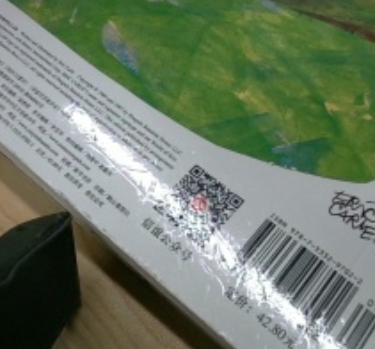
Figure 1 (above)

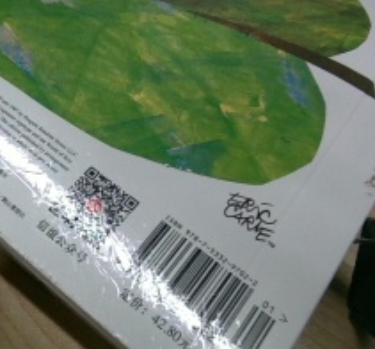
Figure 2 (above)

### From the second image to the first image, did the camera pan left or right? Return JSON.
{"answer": "left"}

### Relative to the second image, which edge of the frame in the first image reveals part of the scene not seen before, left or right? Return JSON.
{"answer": "left"}

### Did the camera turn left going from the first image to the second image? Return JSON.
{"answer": "no"}

